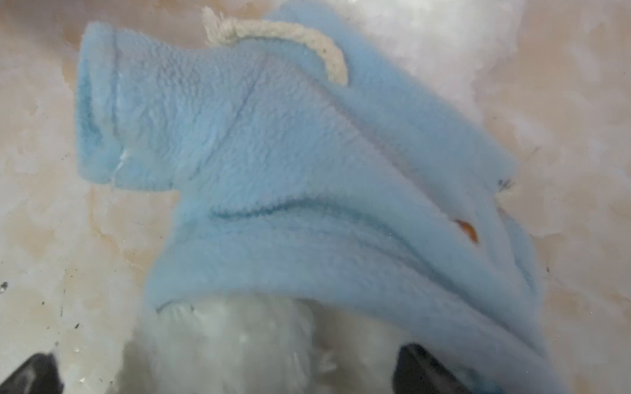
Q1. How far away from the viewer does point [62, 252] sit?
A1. around 7.1in

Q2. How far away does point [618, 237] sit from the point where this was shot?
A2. around 8.9in

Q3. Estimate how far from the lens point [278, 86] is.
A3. around 4.0in

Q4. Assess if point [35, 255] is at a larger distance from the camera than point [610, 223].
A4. no

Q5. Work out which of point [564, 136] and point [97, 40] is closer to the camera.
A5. point [97, 40]

